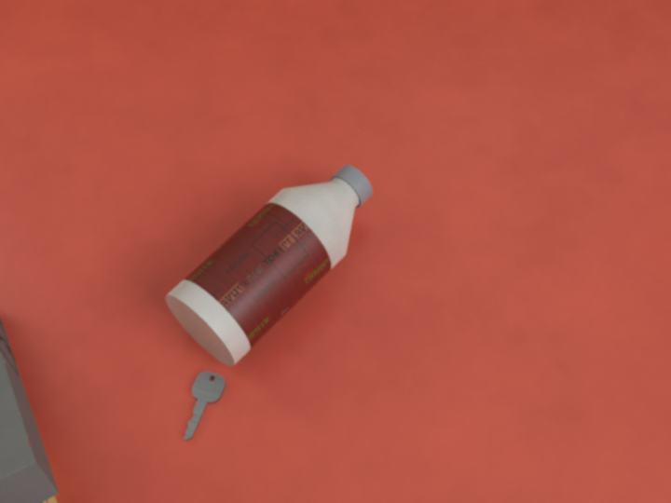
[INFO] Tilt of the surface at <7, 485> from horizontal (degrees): 74
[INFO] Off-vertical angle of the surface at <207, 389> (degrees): 90
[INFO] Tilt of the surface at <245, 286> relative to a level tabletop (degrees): 25
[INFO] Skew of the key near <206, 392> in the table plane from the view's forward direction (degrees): 24
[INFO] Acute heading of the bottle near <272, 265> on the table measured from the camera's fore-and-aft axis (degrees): 46
